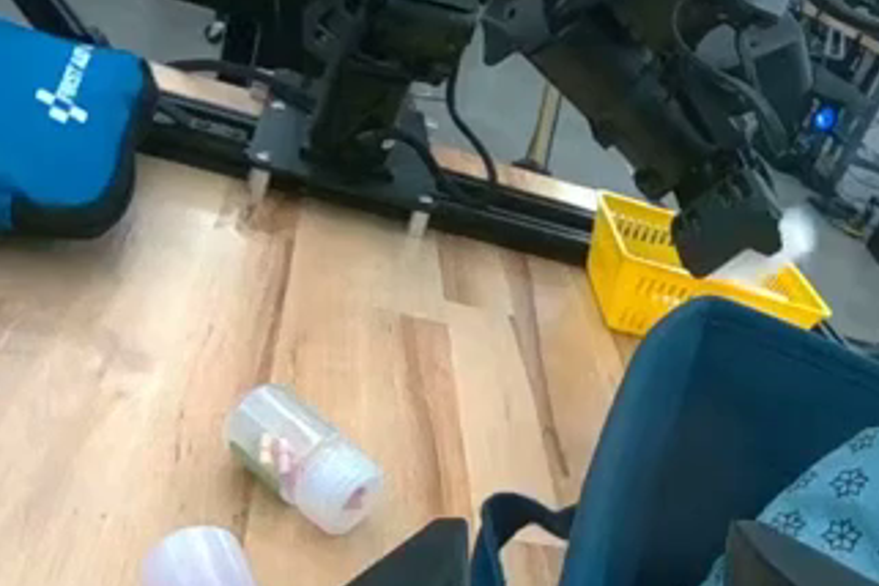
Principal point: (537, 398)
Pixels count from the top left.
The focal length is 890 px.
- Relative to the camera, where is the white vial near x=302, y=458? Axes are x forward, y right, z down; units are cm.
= 34.0, -8.7, 2.2
